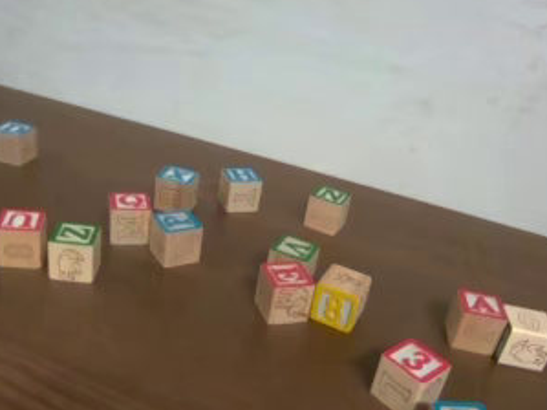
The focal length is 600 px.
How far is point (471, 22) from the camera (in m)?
0.54
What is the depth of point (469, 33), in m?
0.54
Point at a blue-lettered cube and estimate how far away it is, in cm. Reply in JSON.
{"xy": [176, 233], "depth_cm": 43.4}
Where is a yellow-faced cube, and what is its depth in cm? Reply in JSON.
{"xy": [344, 286], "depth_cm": 40.2}
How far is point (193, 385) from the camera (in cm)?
34.4
